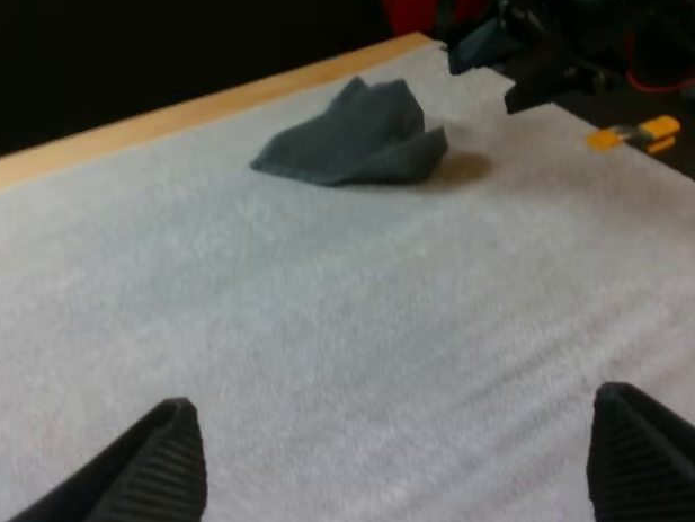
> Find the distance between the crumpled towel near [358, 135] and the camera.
About 728 mm
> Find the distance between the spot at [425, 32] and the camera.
About 1059 mm
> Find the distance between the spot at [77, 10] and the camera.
About 817 mm
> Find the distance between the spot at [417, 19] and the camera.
About 1037 mm
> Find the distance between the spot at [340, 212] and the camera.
About 658 mm
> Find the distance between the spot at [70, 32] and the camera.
About 829 mm
